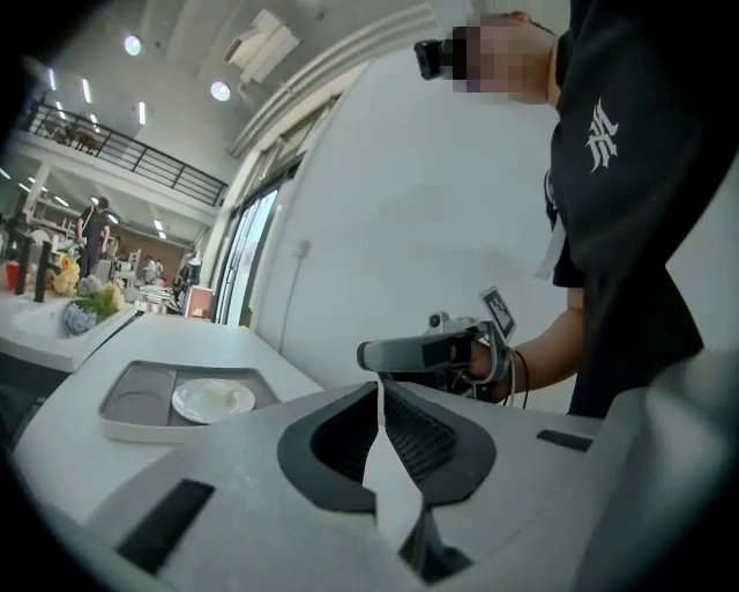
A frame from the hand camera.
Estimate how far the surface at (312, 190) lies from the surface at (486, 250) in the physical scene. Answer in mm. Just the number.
1091
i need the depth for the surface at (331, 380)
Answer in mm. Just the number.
662
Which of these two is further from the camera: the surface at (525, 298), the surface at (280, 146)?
surface at (280, 146)
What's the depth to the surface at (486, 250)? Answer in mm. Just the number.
501
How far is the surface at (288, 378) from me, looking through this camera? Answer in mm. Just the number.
504
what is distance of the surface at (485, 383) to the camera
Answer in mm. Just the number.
165
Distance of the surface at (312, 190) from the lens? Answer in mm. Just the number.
1028
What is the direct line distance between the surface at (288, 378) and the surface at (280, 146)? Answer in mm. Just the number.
4747
